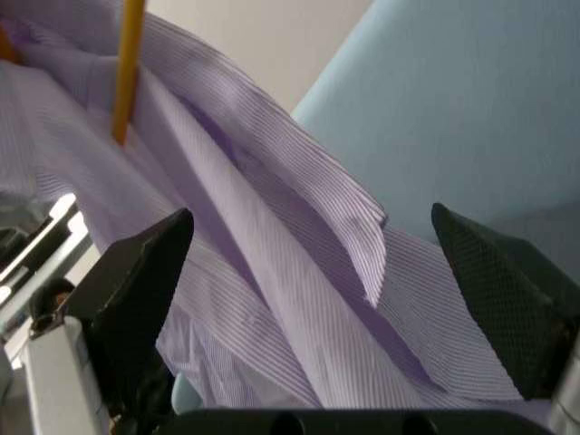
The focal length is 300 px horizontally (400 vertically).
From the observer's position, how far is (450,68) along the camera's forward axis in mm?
477

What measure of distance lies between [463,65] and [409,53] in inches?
3.43

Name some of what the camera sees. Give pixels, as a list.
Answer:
- yellow bar [126,69]

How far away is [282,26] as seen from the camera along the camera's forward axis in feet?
2.252

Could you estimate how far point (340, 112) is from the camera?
0.649 metres

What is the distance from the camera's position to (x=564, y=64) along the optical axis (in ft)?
1.292

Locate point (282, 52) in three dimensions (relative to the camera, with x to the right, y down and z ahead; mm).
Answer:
(-14, -300, 721)

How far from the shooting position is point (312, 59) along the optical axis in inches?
27.09

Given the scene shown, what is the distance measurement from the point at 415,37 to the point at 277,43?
339 mm

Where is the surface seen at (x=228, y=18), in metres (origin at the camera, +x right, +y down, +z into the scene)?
(-0.151, -0.378, 0.754)

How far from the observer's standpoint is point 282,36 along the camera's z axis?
2.298 ft

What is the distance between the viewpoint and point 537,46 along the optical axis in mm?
401

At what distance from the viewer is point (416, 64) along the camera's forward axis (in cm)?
50.8
